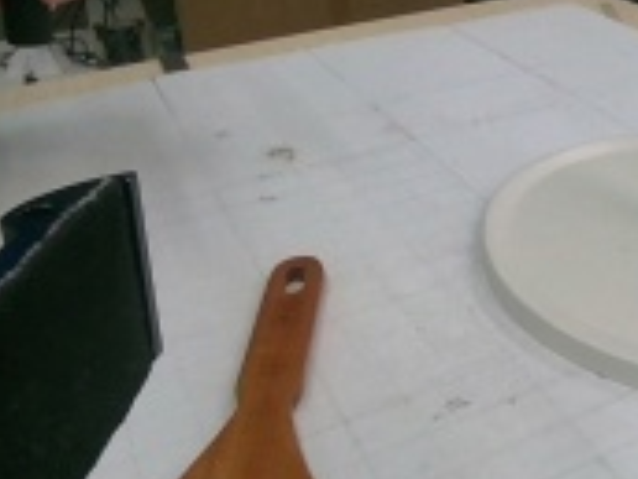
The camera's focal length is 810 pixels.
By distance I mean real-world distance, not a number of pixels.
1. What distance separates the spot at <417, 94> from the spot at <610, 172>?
183 mm
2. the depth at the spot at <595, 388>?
299 mm
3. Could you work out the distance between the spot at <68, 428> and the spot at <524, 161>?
411 mm
